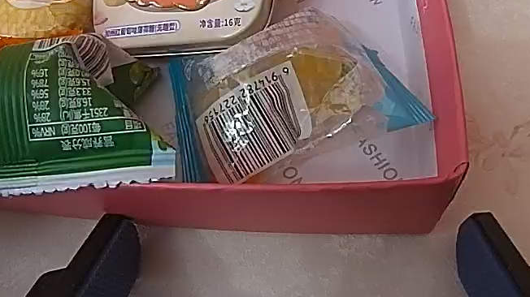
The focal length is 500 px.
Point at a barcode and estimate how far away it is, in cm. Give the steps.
Position in the image: (251, 124)
Endpoints: (207, 148), (302, 103)
Size in pixels = √((302 - 207)² + (148 - 103)²) = 105 px
Real size ≈ 2.7 cm
Distance = focal length × real size / size in pixels = 500 × 2.7 / 105 = 12.9 cm
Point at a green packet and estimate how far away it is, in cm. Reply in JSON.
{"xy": [44, 127], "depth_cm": 9.1}
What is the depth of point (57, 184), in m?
0.091
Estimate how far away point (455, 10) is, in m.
0.170
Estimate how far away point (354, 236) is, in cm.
11.9
